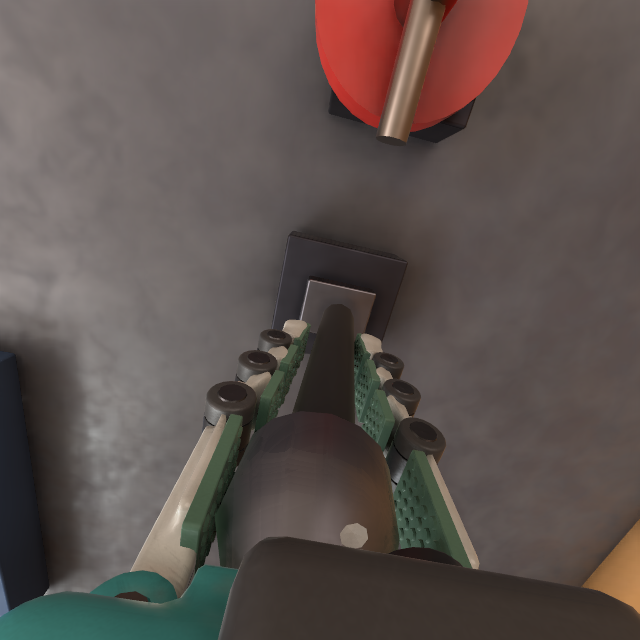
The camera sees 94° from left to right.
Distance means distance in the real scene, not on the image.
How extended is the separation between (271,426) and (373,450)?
25mm

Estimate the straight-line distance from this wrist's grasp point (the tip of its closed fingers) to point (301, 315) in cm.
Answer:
7.3

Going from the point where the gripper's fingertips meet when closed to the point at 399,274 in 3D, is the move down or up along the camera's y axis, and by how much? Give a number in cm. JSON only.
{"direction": "up", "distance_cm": 5.4}

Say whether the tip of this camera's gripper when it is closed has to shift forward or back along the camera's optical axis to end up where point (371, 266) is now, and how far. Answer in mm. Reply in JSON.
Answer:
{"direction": "forward", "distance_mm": 69}

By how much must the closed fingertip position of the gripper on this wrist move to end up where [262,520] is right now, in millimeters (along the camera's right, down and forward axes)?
(-12, 16, -95)

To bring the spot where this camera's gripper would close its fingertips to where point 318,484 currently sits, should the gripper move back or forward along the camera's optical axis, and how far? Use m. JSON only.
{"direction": "back", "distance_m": 0.093}

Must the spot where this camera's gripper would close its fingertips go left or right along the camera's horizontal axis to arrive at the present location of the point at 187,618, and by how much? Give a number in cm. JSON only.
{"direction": "left", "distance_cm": 1.7}

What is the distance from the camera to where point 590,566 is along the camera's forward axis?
0.409m

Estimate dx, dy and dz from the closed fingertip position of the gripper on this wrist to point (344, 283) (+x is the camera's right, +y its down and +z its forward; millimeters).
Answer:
(16, -47, 69)

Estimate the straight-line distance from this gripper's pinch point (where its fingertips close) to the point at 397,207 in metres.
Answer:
0.156

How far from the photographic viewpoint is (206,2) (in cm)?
19.3

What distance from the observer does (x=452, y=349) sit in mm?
286

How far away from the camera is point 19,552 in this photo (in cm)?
33.3

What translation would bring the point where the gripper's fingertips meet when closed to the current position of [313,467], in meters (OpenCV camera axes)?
(-0.003, 0.009, -0.090)

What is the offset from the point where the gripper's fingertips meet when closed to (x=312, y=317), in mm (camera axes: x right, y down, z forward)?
(-7, -22, 68)

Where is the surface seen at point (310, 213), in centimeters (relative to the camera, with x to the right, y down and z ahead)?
(-0.8, -8.6, 24.0)

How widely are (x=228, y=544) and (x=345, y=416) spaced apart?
0.151 ft

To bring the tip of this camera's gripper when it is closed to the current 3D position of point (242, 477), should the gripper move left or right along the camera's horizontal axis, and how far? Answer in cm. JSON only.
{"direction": "left", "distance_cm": 1.8}

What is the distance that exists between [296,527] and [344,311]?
5.66 inches

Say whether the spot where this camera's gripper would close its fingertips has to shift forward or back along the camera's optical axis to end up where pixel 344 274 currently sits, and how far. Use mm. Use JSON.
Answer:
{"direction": "forward", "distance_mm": 71}
